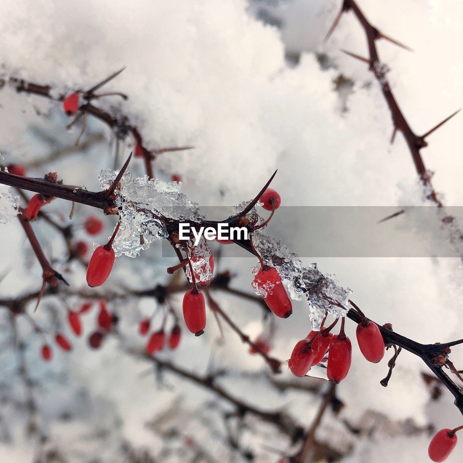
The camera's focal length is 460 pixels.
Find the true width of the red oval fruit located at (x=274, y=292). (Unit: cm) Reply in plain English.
My estimate is 0.4 cm.
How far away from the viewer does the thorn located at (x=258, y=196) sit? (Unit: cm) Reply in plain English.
About 7.8 cm.
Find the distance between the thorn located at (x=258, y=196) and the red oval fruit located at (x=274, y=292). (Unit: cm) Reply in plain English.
About 1.9 cm apart.
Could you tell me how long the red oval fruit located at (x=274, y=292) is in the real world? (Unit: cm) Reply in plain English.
Roughly 1.0 cm.
